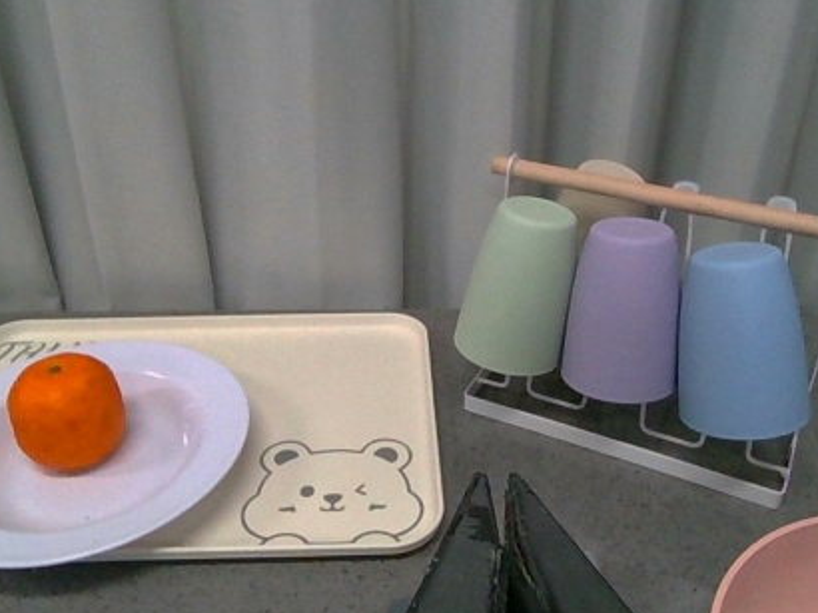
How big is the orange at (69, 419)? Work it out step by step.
True size ≈ 7.8 cm
Endpoints: (48, 356), (86, 468)
Apparent size = √((86 - 48)² + (468 - 356)²) = 118 px
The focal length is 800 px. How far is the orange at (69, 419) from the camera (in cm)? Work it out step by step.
Depth = focal length × true size / apparent size = 800 × 7.8 / 118 = 52.9 cm
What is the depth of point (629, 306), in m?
0.50
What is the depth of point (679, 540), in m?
0.49
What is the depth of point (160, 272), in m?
0.72
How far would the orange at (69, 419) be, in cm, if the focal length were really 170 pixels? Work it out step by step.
Depth = focal length × true size / apparent size = 170 × 7.8 / 118 = 11.2 cm
